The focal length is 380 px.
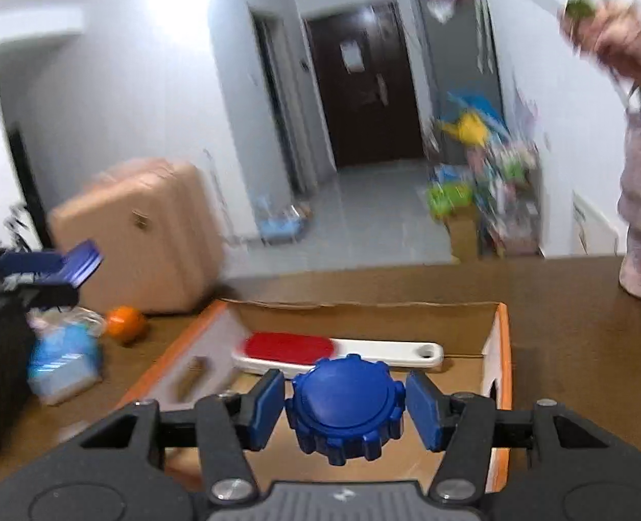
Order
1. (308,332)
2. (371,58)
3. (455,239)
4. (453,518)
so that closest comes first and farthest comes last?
(453,518)
(308,332)
(455,239)
(371,58)

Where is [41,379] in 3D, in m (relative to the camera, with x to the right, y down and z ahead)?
(-0.413, 0.163, 0.424)

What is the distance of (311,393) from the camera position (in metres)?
0.125

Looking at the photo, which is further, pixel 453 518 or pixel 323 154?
pixel 323 154

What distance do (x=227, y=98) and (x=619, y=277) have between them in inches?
107.47

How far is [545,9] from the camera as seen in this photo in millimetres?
1054

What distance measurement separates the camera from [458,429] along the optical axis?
2.89 inches

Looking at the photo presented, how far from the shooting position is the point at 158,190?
514 millimetres

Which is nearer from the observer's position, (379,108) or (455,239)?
(455,239)

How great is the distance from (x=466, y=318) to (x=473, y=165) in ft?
7.973

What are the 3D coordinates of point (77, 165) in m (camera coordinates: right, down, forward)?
(-2.405, -0.969, 3.113)

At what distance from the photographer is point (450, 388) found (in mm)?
331

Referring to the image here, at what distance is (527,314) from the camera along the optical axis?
40.4 centimetres

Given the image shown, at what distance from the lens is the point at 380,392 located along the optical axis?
0.122 m

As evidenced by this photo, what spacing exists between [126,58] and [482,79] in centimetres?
281.2

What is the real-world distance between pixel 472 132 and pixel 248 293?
85.46 inches

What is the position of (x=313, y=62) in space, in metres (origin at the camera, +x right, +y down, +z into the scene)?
(-0.115, -2.447, 4.242)

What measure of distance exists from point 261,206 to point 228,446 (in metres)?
3.022

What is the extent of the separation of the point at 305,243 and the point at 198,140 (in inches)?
45.66

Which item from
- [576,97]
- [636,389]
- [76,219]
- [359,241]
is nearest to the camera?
[636,389]

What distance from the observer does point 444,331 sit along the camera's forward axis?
1.183ft

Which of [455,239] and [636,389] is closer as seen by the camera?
[636,389]

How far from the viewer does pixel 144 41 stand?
2.428 meters
